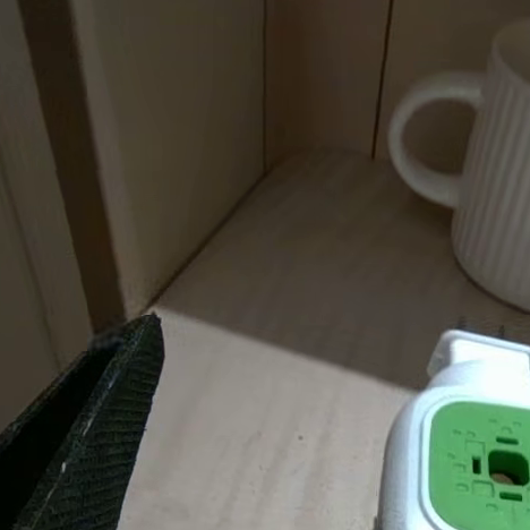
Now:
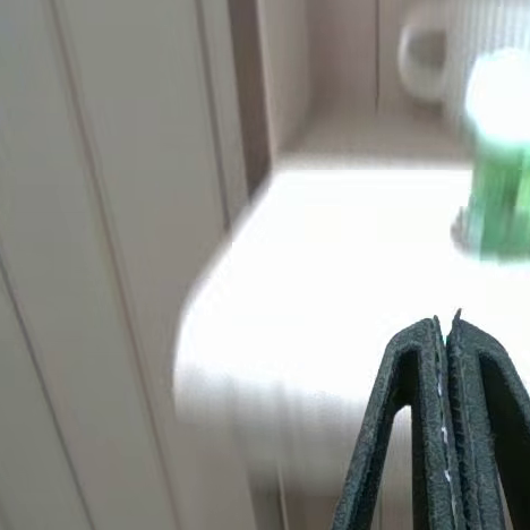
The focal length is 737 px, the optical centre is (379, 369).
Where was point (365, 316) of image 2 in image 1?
out of view
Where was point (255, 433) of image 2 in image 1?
out of view
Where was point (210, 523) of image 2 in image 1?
out of view
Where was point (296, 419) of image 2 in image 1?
out of view
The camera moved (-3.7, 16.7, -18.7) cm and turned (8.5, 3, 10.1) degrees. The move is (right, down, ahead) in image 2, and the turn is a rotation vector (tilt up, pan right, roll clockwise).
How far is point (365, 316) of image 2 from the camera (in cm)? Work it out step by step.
Same point in image 1: out of view, so can't triangulate
Depth by eye ~ 32.3 cm
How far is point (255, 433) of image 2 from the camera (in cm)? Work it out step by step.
Same point in image 1: out of view, so can't triangulate
Depth by eye ~ 32.0 cm
